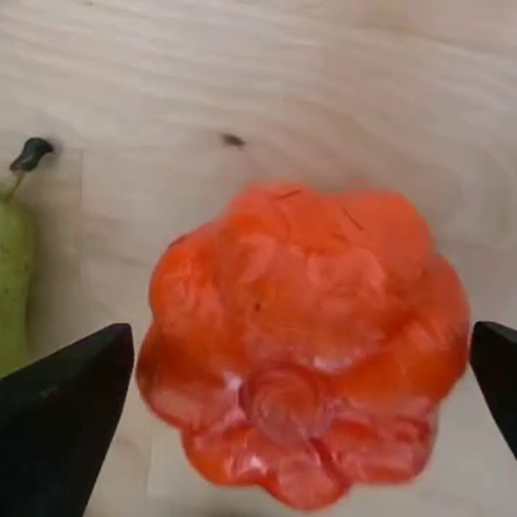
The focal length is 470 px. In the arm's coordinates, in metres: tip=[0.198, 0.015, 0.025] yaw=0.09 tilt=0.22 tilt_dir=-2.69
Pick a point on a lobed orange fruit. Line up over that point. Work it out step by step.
Lobed orange fruit: at (300, 342)
Spot straight below the gripper: (300, 339)
Error right in the picture ≈ 0.001 m
Error up in the picture ≈ 0.011 m
Picture right, in the arm's axes = (cos(yaw), sin(yaw)) = (cos(0.09), sin(0.09)) = (0.996, 0.090)
Picture up, in the arm's axes = (-sin(yaw), cos(yaw)) = (-0.090, 0.996)
Move = error right × picture right + error up × picture up = 0.001 × (0.996, 0.090) + 0.011 × (-0.090, 0.996) = (0.000, 0.011) m
New position = tip + move = (0.198, 0.015) + (0.000, 0.011) = (0.198, 0.026) m
Length of the move = √(0.000² + 0.011²) = 0.011 m
Lined up before the move (within 0.02 m)? 0.011 < 0.02, so yes
